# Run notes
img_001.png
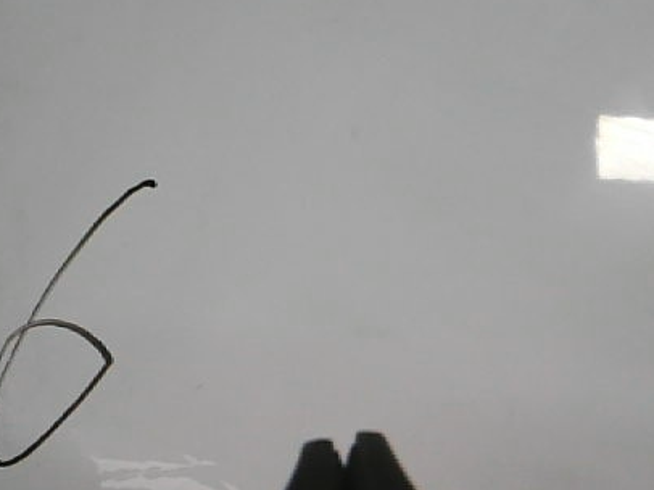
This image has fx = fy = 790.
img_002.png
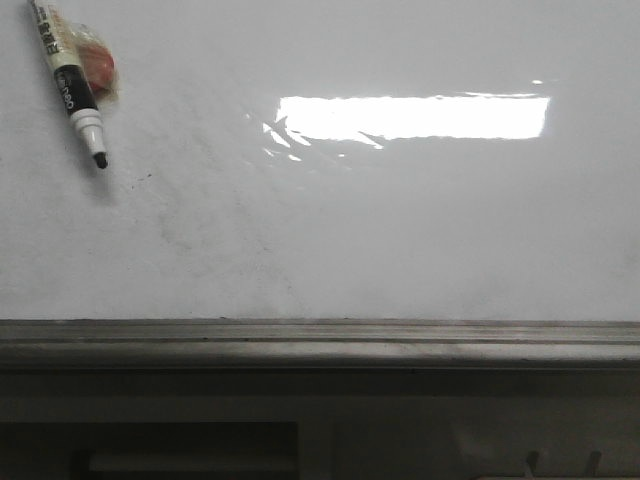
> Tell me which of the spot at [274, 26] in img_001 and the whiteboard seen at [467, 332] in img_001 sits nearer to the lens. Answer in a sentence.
The whiteboard seen at [467, 332] in img_001 sits closer.
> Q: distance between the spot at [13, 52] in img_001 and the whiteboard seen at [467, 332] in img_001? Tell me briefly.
Roughly 10.6 inches.
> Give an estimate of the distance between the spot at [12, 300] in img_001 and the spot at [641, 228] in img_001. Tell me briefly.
Around 10.3 inches, point to point.
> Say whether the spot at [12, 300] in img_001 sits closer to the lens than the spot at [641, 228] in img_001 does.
No
